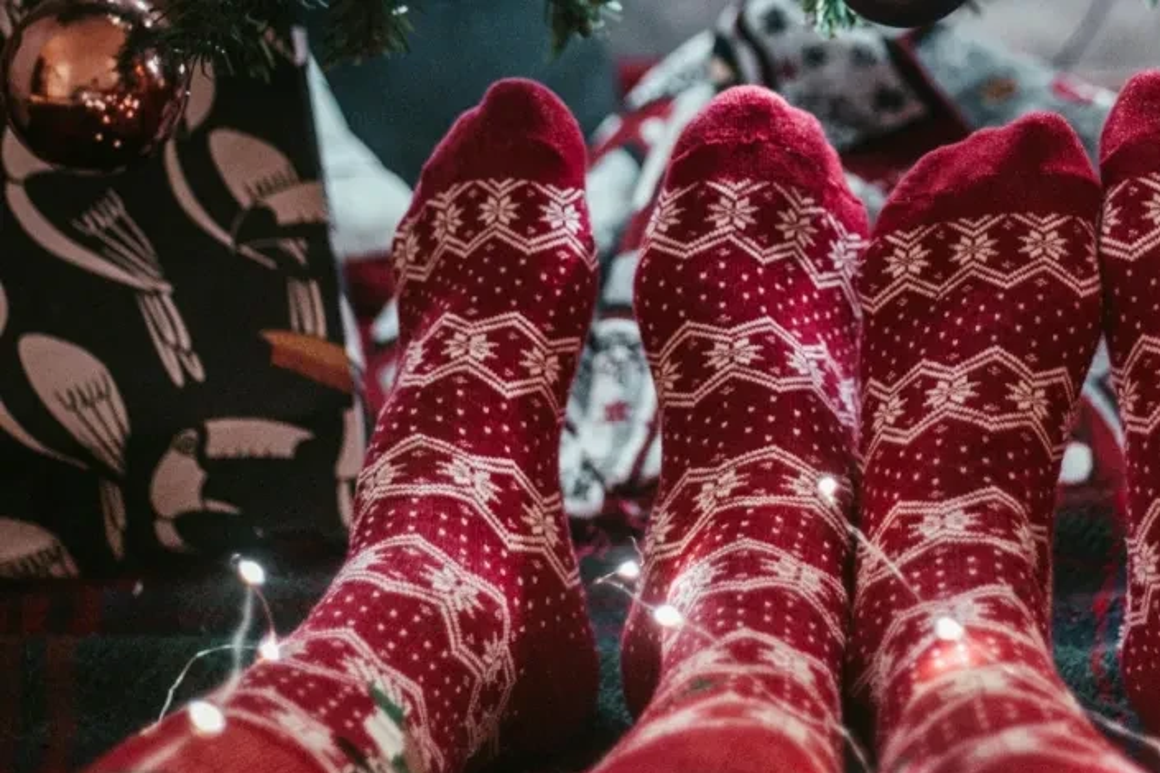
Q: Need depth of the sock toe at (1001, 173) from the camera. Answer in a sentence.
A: It's roughly 88.2 centimetres from the lens.
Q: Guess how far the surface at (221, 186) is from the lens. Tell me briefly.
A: 93.8 centimetres.
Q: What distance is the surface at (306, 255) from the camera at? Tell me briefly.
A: Around 95.1 centimetres.
